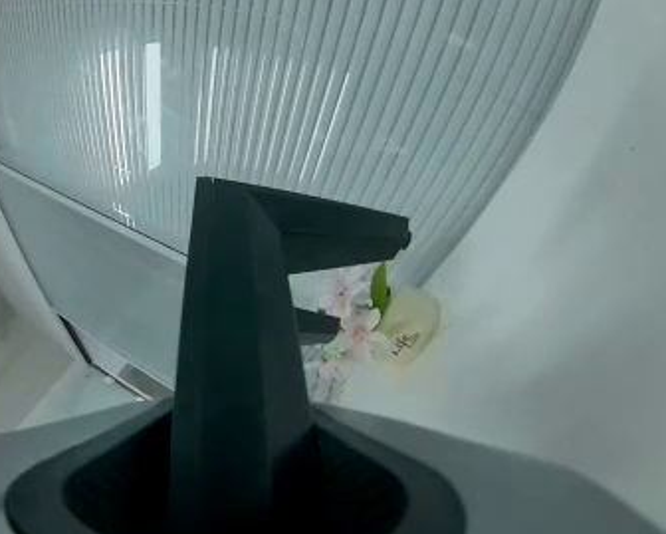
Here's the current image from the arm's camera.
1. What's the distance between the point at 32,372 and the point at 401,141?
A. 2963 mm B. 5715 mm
A
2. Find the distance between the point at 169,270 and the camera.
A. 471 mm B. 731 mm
B
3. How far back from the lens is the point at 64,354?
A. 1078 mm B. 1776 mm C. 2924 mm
B
